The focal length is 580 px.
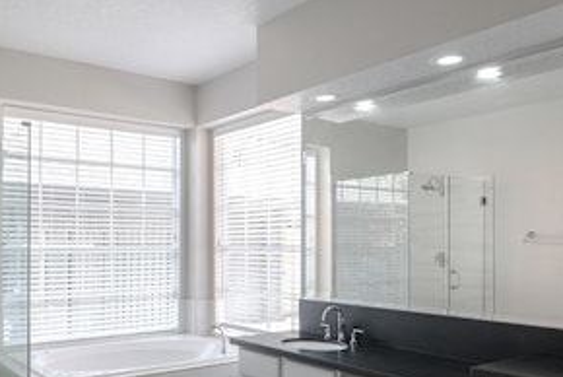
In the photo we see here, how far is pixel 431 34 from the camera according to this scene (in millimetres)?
2716

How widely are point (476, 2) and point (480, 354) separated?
5.20ft

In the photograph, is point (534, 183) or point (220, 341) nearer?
point (534, 183)

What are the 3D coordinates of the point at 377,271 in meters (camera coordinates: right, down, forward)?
(0.55, 0.50, 3.42)

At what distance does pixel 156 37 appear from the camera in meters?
3.85

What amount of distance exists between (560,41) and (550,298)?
3.60 ft

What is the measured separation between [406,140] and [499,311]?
3.45ft

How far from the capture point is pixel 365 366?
2742 millimetres

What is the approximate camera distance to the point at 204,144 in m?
5.01

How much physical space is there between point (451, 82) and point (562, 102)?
1.83 feet

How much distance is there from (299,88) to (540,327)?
5.74ft

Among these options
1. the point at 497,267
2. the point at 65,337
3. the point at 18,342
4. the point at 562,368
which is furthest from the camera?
the point at 65,337

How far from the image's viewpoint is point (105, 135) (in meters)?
4.58

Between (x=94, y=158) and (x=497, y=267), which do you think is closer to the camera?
(x=497, y=267)

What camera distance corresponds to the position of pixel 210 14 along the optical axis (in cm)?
351

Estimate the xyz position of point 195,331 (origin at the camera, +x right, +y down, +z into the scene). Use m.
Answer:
(-0.76, 1.25, 4.84)

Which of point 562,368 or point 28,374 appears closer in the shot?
point 562,368

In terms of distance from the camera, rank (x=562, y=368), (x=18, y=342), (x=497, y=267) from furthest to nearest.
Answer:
(x=18, y=342)
(x=497, y=267)
(x=562, y=368)

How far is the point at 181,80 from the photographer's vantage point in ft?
15.9

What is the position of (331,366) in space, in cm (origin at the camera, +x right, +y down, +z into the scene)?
(24, 90, 285)

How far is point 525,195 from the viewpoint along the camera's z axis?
2.70 m

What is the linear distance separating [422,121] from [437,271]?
803 mm

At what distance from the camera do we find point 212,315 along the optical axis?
16.0 feet
